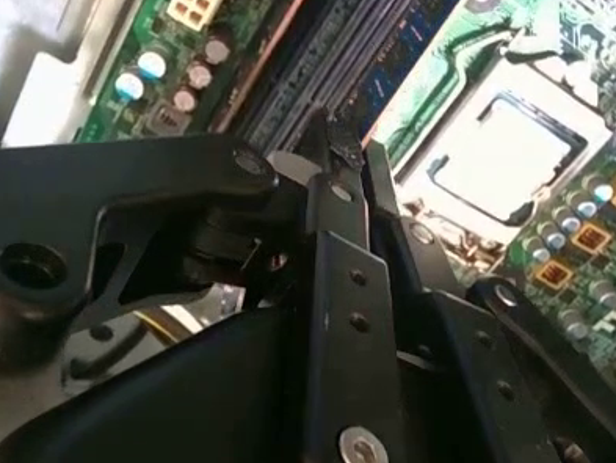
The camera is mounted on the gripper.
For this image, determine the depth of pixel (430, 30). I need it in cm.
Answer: 16.1 centimeters.
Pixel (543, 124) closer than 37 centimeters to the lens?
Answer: Yes.
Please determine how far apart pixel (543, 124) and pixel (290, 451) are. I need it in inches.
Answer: 6.0 inches.
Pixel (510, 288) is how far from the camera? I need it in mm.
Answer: 122 millimeters.
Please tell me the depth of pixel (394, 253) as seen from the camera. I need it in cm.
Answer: 12.0 centimeters.
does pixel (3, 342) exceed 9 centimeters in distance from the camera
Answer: No.
